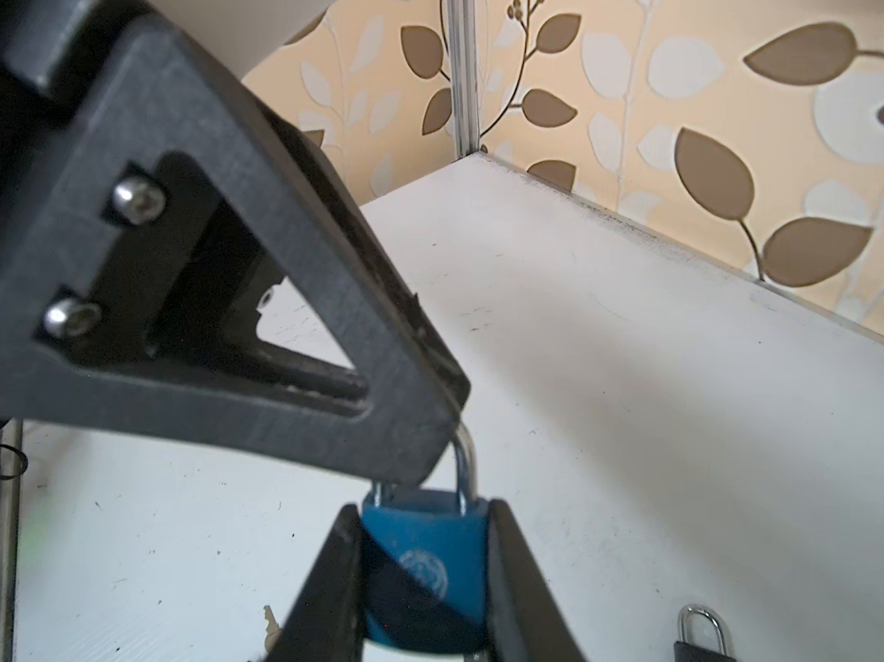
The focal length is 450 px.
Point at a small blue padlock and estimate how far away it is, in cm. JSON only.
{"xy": [425, 558], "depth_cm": 7.6}
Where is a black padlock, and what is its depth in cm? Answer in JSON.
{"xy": [695, 655], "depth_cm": 26.3}
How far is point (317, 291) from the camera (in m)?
0.074
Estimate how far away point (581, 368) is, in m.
0.435
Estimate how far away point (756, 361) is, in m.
0.421
